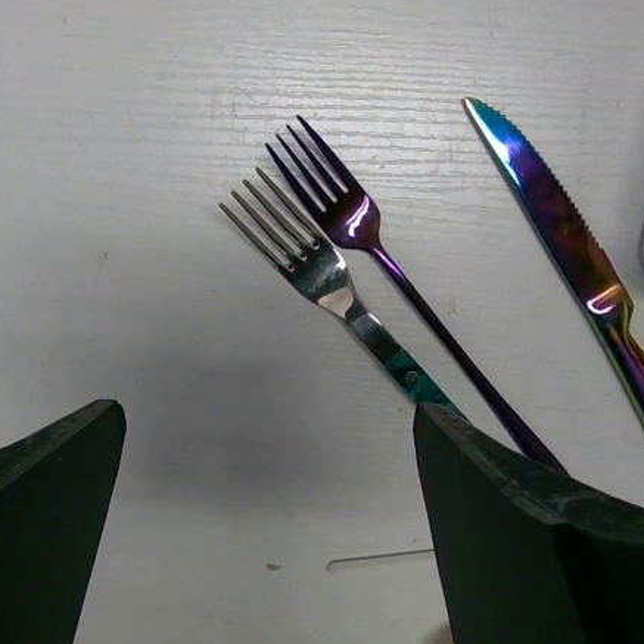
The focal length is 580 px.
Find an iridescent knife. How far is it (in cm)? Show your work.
Location: (584, 264)
Endpoints: (576, 299), (616, 277)
Size in pixels = √((616 - 576)² + (299 - 277)²) = 46 px
True size ≈ 1.9 cm
Distance from the camera = focal length × true size / size in pixels = 580 × 1.9 / 46 = 24.0 cm
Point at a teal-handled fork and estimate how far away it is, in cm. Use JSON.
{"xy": [302, 255], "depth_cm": 24.8}
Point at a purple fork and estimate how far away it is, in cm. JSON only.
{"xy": [345, 211], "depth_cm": 24.4}
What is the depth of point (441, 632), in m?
0.30
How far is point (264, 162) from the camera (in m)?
0.24
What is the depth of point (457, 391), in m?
0.27
